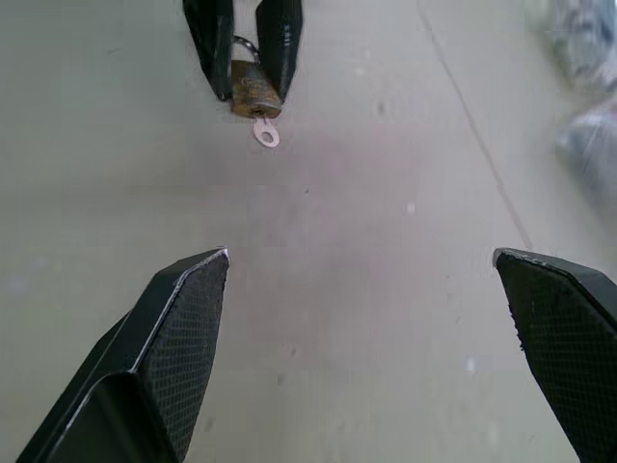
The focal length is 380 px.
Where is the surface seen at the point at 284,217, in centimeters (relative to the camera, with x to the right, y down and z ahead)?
(-0.9, -0.7, 19.2)

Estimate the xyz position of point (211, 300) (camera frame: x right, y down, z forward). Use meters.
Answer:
(-0.021, 0.016, 0.088)

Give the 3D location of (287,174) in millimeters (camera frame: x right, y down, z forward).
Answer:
(-8, -30, 203)

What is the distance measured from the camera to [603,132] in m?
0.330

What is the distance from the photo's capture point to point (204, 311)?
0.083m

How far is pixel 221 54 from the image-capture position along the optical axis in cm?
15.7

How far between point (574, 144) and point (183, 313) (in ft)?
1.264

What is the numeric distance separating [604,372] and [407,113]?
0.806 ft

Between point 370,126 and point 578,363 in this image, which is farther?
point 370,126

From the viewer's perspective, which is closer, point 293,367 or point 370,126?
point 293,367

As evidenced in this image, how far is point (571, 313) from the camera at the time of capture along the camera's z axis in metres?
0.070

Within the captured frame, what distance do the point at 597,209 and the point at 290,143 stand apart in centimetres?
29.7

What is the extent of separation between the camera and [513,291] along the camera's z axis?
8.9cm

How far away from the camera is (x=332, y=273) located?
0.194 metres

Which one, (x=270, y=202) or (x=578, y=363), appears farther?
(x=270, y=202)

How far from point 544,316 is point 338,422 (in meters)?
0.111

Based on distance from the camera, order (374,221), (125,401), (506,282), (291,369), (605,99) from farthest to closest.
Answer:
(605,99) → (374,221) → (291,369) → (506,282) → (125,401)

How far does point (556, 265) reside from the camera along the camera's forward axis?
77 mm

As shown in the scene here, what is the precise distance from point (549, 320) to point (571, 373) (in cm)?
1.0

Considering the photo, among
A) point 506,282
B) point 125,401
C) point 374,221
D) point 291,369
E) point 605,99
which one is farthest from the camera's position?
point 605,99

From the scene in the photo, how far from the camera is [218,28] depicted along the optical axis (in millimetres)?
152

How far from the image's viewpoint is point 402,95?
0.936 feet
